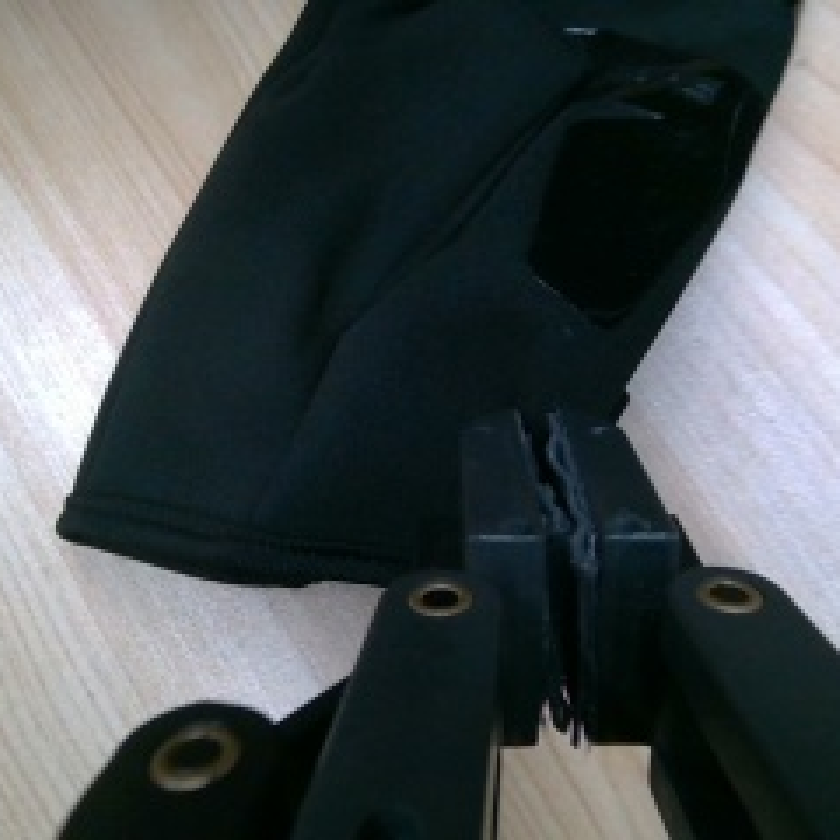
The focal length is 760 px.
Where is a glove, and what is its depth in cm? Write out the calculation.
Position in the image: (474, 180)
Edge pixels: (217, 159), (629, 375)
Apparent size = √((629 - 217)² + (375 - 159)²) = 465 px
True size ≈ 9.1 cm
Depth = focal length · true size / apparent size = 760 · 9.1 / 465 = 14.9 cm
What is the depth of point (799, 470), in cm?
14.2
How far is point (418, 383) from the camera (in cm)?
12.5
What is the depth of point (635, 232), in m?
0.140
